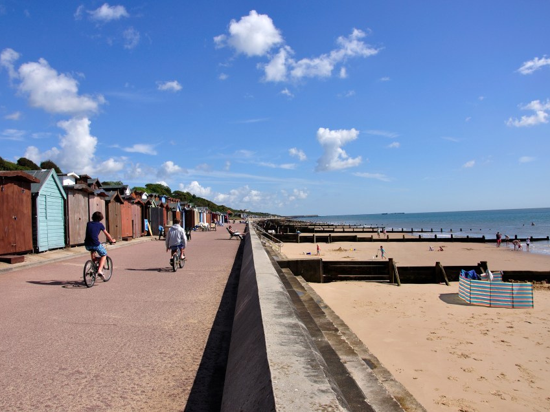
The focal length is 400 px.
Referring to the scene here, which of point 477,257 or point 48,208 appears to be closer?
point 48,208

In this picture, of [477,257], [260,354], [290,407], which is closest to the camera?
[290,407]

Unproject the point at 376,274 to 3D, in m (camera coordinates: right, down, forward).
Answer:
(4.02, 2.74, 16.19)

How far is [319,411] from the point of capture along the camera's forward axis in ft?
7.18

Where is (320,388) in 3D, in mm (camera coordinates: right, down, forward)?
(276, 1118, 2477)

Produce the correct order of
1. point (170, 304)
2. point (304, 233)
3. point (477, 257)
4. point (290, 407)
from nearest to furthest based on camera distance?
1. point (290, 407)
2. point (170, 304)
3. point (477, 257)
4. point (304, 233)

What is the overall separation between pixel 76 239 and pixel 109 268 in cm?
917

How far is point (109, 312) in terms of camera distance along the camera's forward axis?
626 cm

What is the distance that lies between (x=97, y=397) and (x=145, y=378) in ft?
1.66

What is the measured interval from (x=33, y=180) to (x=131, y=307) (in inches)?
358

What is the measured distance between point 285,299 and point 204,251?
43.8ft

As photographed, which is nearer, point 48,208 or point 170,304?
point 170,304

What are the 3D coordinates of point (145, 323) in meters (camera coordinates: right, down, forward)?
(-1.84, 1.67, 5.68)

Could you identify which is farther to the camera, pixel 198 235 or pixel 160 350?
pixel 198 235

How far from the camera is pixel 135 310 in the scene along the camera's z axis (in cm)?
649

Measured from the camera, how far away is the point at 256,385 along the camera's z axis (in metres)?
2.74

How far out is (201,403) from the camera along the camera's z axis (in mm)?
3361

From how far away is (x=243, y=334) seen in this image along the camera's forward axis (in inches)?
169

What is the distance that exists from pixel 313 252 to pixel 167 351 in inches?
1029

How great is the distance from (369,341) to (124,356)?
18.0 feet

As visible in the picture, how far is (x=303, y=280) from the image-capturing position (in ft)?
41.7

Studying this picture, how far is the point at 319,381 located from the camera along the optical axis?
2.56 meters

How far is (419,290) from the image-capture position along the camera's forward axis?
1441cm
